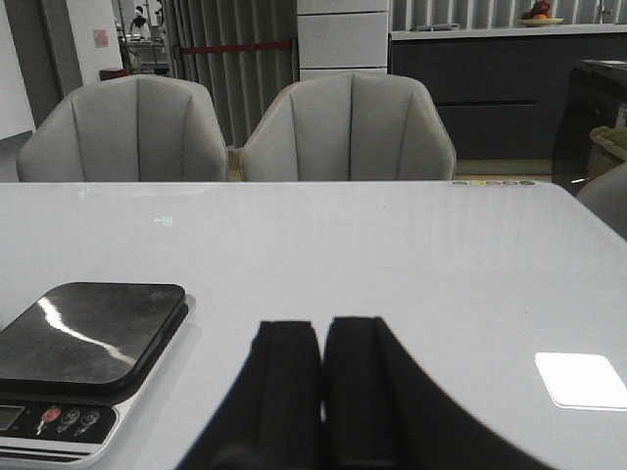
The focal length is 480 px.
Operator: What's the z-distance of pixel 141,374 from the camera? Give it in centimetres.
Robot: Pixel 141,374 sits about 36.7cm away.
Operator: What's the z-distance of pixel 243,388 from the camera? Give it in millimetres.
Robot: About 93mm from the camera.
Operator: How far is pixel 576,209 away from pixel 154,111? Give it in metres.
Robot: Estimated: 0.973m.
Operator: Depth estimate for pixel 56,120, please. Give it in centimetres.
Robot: Roughly 118.3cm from the viewpoint.
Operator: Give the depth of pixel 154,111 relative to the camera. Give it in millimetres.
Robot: It's about 1226mm away.
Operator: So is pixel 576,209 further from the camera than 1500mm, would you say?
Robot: No.
